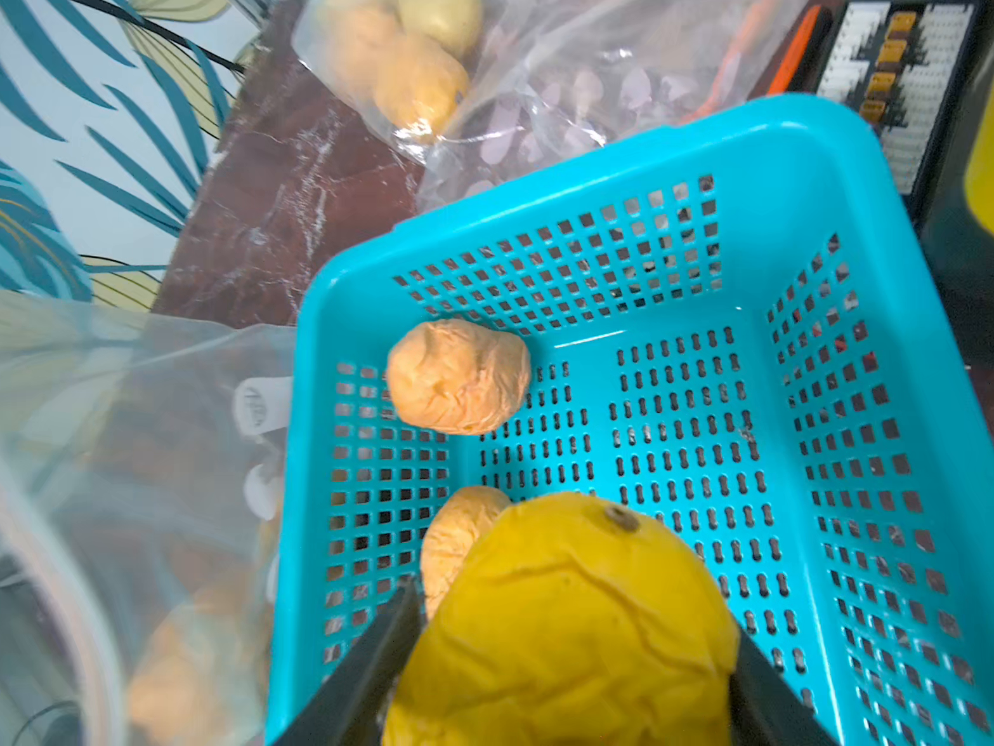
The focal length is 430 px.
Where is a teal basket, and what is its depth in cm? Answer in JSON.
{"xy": [701, 271], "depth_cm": 22.7}
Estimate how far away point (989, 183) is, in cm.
10.2
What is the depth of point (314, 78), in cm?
46.8
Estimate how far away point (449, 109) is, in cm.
32.6
